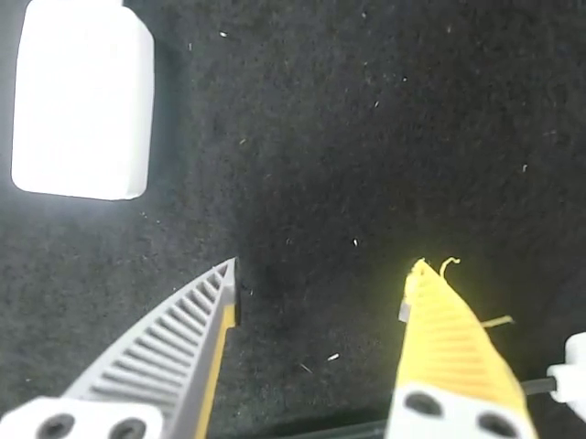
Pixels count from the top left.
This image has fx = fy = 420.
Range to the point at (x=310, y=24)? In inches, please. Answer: It's about 5.0 inches away.
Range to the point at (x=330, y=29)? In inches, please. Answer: It's about 5.1 inches away.
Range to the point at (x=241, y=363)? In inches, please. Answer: It's about 5.6 inches away.
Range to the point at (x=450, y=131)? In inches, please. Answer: It's about 5.2 inches away.
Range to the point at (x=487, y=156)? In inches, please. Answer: It's about 5.3 inches away.
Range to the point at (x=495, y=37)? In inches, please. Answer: It's about 5.1 inches away.
